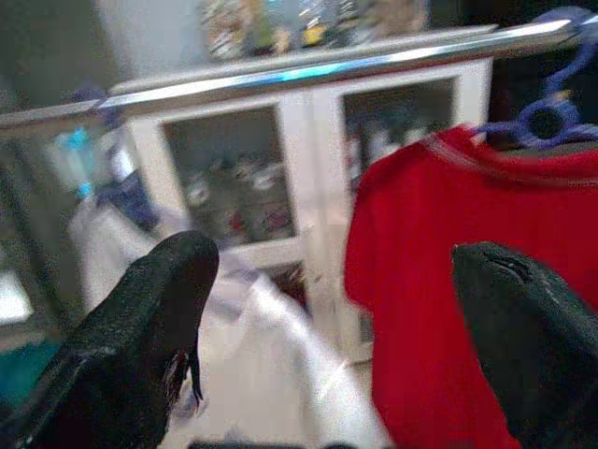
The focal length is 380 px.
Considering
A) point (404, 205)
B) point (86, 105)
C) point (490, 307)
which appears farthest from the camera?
point (404, 205)

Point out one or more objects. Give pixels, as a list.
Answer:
- hanger (550,116)

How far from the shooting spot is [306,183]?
0.85m

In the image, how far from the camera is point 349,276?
0.55 m

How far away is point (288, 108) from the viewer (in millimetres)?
764

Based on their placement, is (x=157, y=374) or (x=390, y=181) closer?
(x=157, y=374)

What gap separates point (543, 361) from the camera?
0.222ft

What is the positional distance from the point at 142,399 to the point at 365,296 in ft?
1.66

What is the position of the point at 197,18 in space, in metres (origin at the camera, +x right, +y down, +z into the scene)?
(-0.269, -0.525, 0.970)

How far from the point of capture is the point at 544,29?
30.6 centimetres

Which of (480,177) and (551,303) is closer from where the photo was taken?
(551,303)

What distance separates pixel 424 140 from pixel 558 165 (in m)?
0.12

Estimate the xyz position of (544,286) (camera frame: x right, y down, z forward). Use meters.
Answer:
(0.046, 0.012, 0.072)

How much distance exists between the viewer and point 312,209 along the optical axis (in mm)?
875

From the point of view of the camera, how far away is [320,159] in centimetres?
82.2

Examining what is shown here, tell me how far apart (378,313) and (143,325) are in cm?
50.4

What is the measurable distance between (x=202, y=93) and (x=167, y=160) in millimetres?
518

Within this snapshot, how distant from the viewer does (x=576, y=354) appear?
2.42 inches
